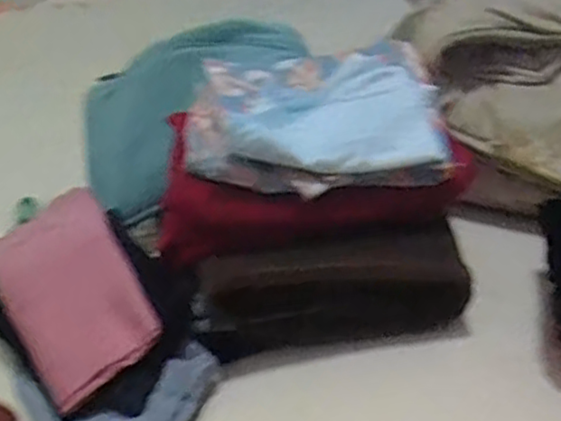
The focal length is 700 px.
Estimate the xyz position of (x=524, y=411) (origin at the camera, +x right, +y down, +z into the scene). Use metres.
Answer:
(0.200, 0.165, 0.567)

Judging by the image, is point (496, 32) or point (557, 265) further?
point (496, 32)

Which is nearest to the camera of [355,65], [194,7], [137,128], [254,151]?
[254,151]

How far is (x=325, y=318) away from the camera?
61.8cm

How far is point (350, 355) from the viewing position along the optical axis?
620mm

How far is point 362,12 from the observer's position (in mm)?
1742

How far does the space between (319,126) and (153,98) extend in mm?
208

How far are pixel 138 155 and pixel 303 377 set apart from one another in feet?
0.97

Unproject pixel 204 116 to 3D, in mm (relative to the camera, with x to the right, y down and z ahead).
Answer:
(-71, -89, 662)

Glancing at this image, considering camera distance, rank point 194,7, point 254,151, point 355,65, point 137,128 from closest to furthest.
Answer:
point 254,151, point 355,65, point 137,128, point 194,7

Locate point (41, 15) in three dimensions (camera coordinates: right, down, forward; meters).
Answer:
(-0.619, -0.504, 1.843)

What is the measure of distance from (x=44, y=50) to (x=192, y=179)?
1427 millimetres

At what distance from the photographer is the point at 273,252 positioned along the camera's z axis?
589mm

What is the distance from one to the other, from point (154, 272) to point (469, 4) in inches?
16.73

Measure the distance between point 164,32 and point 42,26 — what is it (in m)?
0.31

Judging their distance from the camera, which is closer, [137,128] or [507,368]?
[507,368]

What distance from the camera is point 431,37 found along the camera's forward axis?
0.69 meters

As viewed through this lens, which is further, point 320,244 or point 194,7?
point 194,7

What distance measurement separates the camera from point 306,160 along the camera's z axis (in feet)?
1.90

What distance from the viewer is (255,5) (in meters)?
1.88

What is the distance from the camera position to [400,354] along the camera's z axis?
2.029ft

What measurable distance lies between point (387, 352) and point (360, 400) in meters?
0.06

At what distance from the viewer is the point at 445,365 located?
1.990 ft
